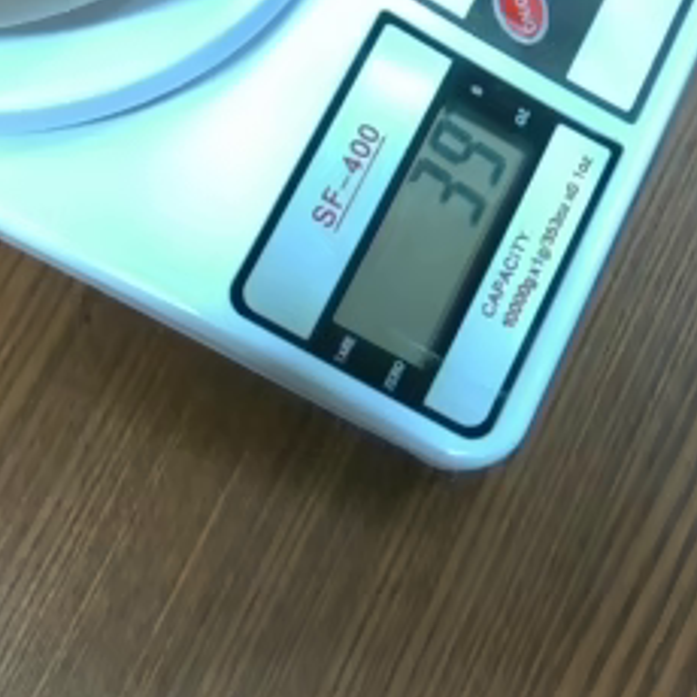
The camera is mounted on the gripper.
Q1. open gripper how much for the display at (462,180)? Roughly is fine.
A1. About 2 cm.

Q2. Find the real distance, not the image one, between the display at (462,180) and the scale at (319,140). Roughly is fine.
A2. About 3 cm.

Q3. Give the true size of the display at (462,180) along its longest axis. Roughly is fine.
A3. About 5 cm.

